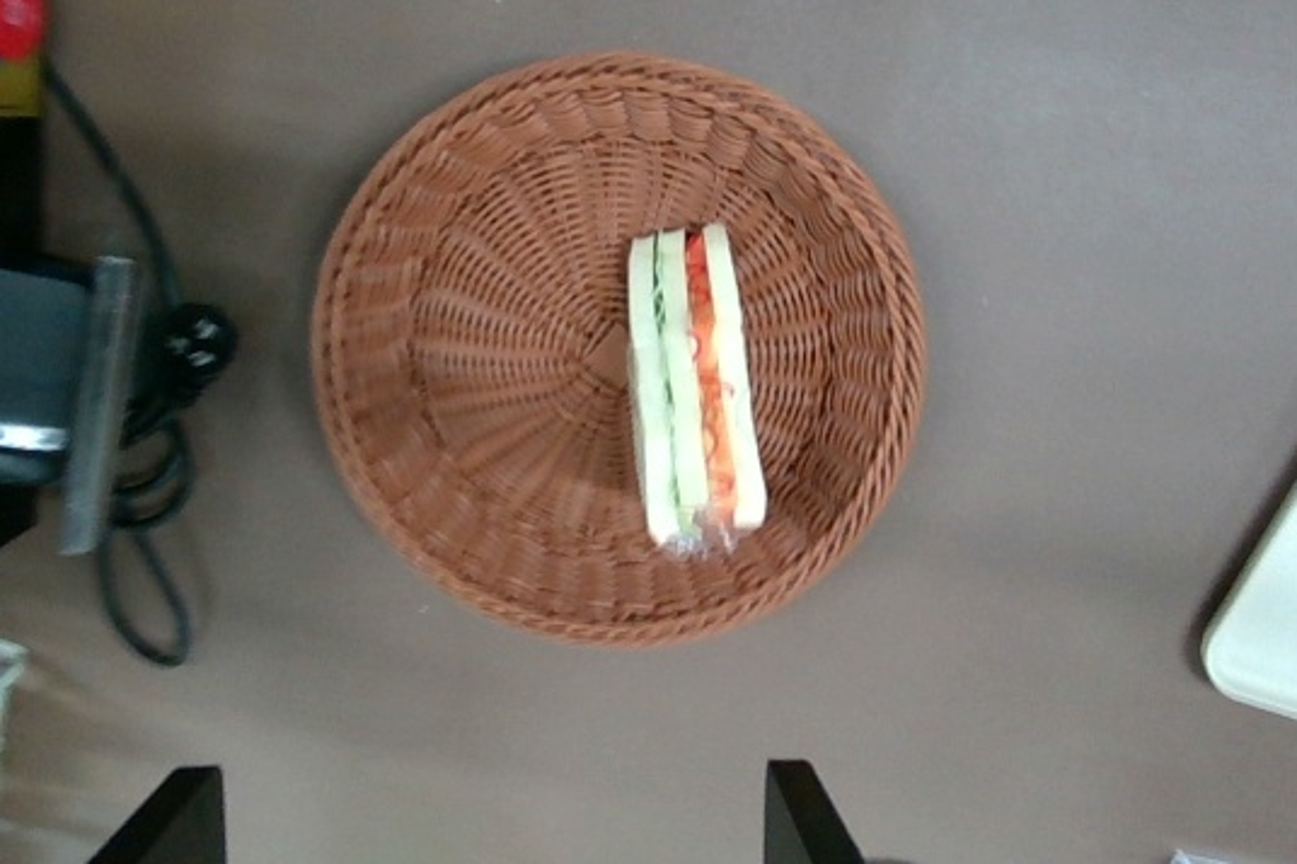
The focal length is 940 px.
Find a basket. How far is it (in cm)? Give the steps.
Position in the image: (468, 330)
Edges: (313, 349), (923, 349)
Apparent size = 923 - 313 = 610 px
Actual size ≈ 28.8 cm
Depth = focal length · actual size / apparent size = 940 · 28.8 / 610 = 44.4 cm
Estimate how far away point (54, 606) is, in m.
0.56
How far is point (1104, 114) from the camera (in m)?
0.45
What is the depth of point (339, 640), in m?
0.56
